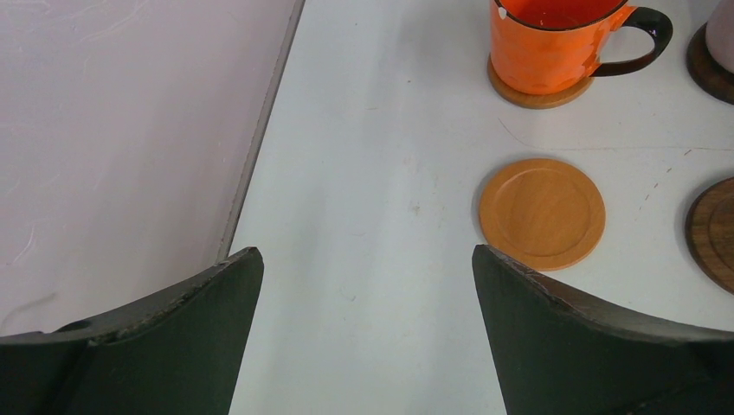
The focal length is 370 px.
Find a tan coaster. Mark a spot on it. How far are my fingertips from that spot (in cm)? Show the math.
Where the fingertips would meet: pixel (365, 255), depth ~ 14.9 cm
Tan coaster: pixel (541, 203), depth ~ 28.7 cm
Forward = object depth - fingertip depth = 28.7 - 14.9 = 13.8 cm
Right of the fingertips ~ 13.4 cm
Down from the fingertips ~ -2.2 cm
Total distance = sqrt(forward**2 + right**2 + down**2) = sqrt(13.8**2 + 13.4**2 + (-2.2)**2) = 19.4 cm
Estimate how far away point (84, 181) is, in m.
0.272
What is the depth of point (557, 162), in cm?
29.2
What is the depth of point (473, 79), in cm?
34.1
